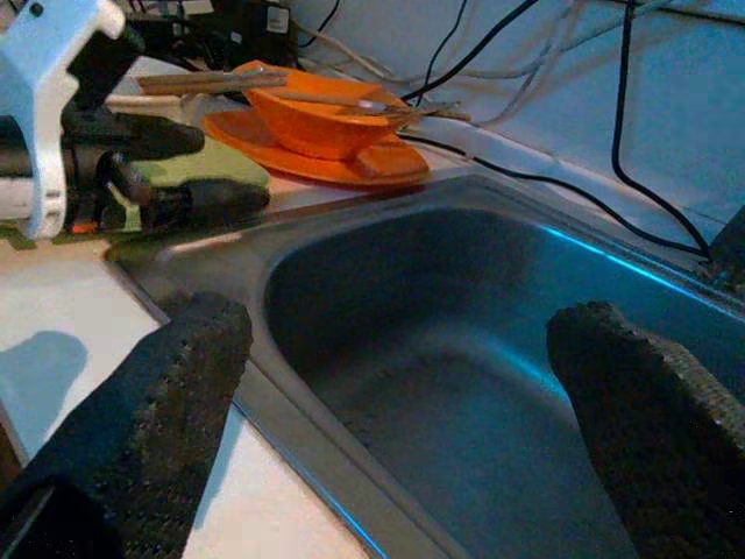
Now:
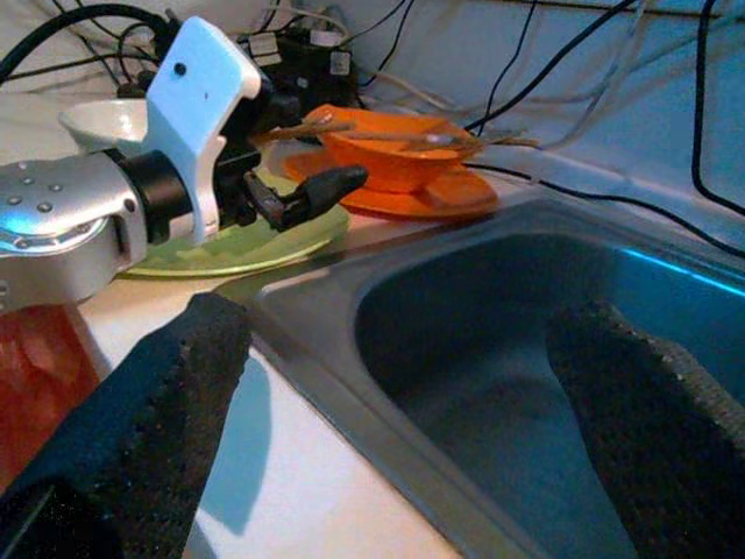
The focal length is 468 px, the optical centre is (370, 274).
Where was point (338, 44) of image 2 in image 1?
[278, 2]
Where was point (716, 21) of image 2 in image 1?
[640, 8]
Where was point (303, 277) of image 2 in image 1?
[210, 241]
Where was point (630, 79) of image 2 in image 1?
[563, 60]
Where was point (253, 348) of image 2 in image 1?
[144, 314]
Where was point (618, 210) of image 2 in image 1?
[545, 190]
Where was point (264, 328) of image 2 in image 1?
[160, 293]
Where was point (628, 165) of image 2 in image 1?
[557, 147]
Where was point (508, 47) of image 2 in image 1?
[448, 17]
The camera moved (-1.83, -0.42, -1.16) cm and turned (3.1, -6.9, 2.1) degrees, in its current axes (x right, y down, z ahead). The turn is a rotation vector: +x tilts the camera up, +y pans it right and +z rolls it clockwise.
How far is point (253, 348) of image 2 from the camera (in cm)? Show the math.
Match in image 1: (144, 314)
Lens distortion: small
With the camera's turn undone = (144, 314) rotated by (-3.1, 6.9, -2.1) degrees = (211, 344)
Shift in x = 211 - 253 = -42 px
Pixels from centre = 211 - 370 = -159 px
Depth = (focal length · move right - pixels from centre · move ahead) / shift = (468 · (-1.83) - (-159) · (-1.16)) / (-42) = (-856.44 - 184.44) / (-42) = -1040.88 / (-42) = 24.8 cm
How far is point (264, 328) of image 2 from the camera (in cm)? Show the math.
Match in image 1: (160, 293)
Lens distortion: small
With the camera's turn undone = (160, 293) rotated by (-3.1, 6.9, -2.1) degrees = (225, 323)
Shift in x = 225 - 264 = -39 px
Pixels from centre = 225 - 370 = -145 px
Depth = (focal length · move right - pixels from centre · move ahead) / shift = (468 · (-1.83) - (-145) · (-1.16)) / (-39) = (-856.44 - 168.2) / (-39) = -1024.64 / (-39) = 26.3 cm
